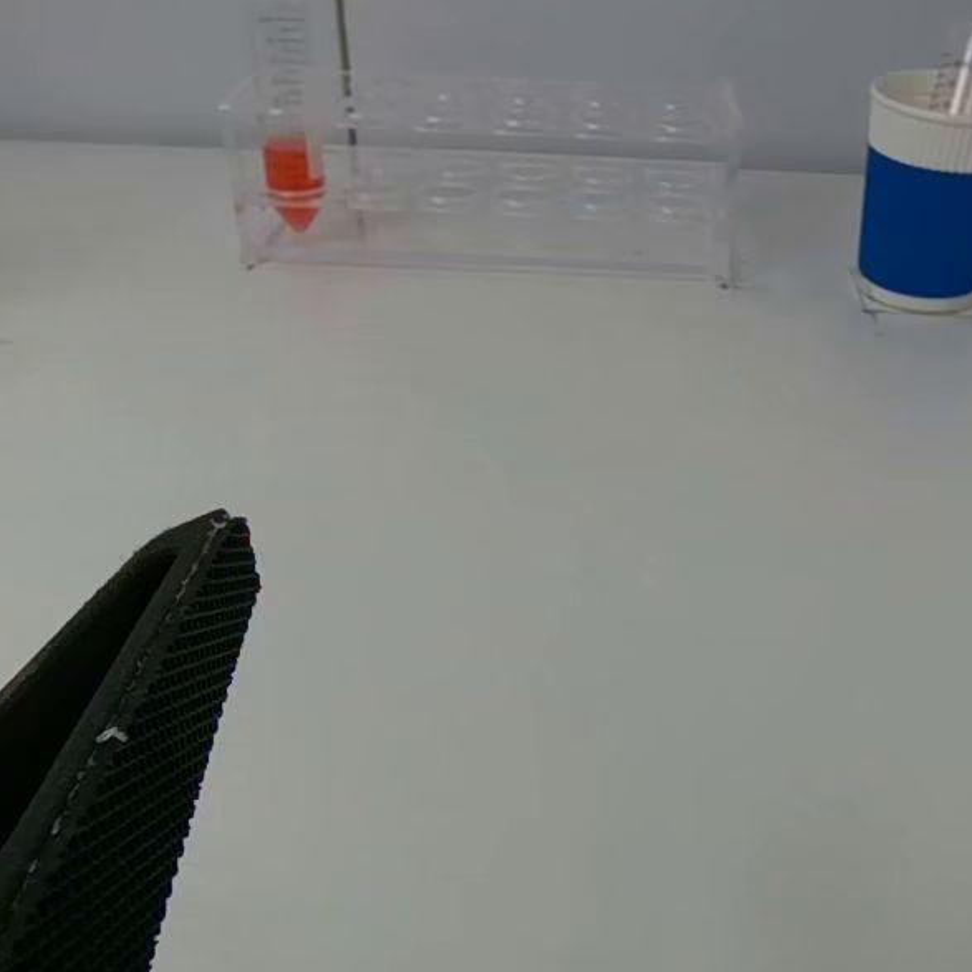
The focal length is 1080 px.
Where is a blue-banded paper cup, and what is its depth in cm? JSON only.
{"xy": [947, 158], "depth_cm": 45.2}
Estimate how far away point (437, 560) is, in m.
0.346
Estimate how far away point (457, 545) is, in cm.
35.3
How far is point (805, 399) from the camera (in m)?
0.436
